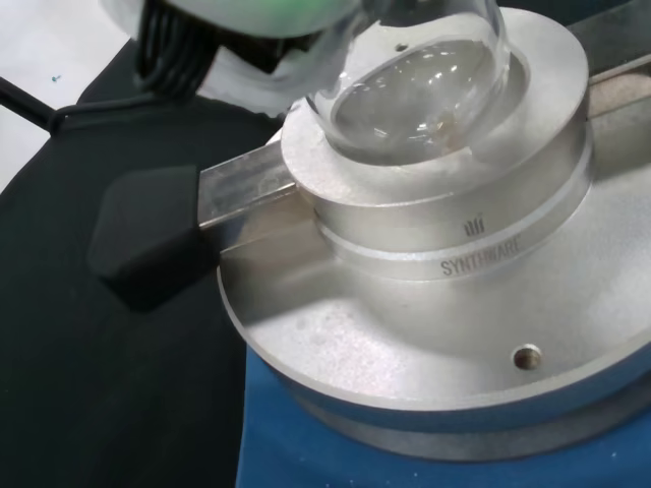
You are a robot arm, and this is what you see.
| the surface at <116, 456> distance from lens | 26.5 centimetres |
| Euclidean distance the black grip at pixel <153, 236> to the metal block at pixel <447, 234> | 7.7 centimetres |
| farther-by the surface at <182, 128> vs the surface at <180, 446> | 18.2 centimetres |
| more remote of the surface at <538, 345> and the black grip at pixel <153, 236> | The black grip at pixel <153, 236> |
